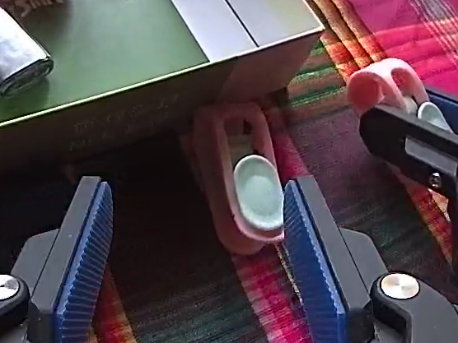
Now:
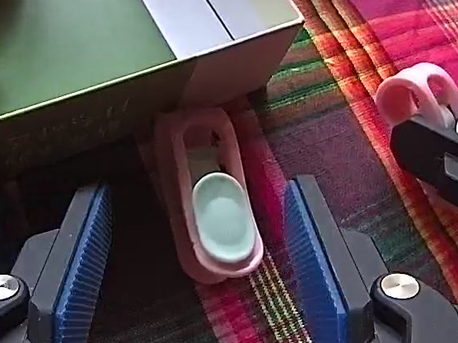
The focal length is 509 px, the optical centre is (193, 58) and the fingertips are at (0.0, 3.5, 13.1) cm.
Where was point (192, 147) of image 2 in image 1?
[230, 135]
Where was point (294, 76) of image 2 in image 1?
[310, 80]
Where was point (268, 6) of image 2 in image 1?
[292, 17]
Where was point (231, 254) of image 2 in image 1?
[267, 223]
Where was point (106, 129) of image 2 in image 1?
[158, 119]
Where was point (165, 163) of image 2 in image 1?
[206, 149]
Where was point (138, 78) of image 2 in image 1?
[177, 77]
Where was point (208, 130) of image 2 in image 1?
[242, 121]
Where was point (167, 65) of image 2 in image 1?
[201, 67]
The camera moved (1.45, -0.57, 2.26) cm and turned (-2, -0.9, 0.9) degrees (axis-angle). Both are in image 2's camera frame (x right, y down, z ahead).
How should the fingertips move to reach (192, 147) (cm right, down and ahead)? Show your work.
Match in image 1: (230, 135)
Lens distortion: small
With the camera's turn undone = (230, 135) rotated by (2, 0.9, -0.9) degrees = (239, 116)
Parallax in x = 239 - 192 = 47 px
Pixels from centre = 239 - 193 = 46 px
Depth = (focal length · move right - pixels from centre · move ahead) / parallax = (509 · 1.45 - 46 · 2.26) / 47 = (738.05 - 103.96) / 47 = 634.09 / 47 = 13.5 cm
Right of the camera = (x - centre x) · depth / focal length = (192 - 193) · 13.5 / 509 = 0.0 cm
Down from the camera = (y - centre y) · depth / focal length = (147 - 58) · 13.5 / 509 = 2.4 cm
Offset = (right, down, depth) - fingertips = (0.0, 2.4, 13.5) - (0.0, 3.5, 13.1) = (0.0, -1.1, 0.4) cm
Between the fingers? maybe
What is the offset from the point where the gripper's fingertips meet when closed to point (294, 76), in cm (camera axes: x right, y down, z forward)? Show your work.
Match in image 1: (310, 80)
Lens distortion: small
With the camera's turn undone = (310, 80) rotated by (2, 0.9, -0.9) degrees = (319, 60)
Parallax in x = 319 - 294 = 25 px
Pixels from centre = 319 - 193 = 126 px
Depth = (focal length · move right - pixels from centre · move ahead) / parallax = (509 · 1.45 - 126 · 2.26) / 25 = (738.05 - 284.76) / 25 = 453.29 / 25 = 18.1 cm
Right of the camera = (x - centre x) · depth / focal length = (294 - 193) · 18.1 / 509 = 3.6 cm
Down from the camera = (y - centre y) · depth / focal length = (76 - 58) · 18.1 / 509 = 0.6 cm
Offset = (right, down, depth) - fingertips = (3.6, 0.6, 18.1) - (0.0, 3.5, 13.1) = (3.6, -2.9, 5.0) cm
Between the fingers? no
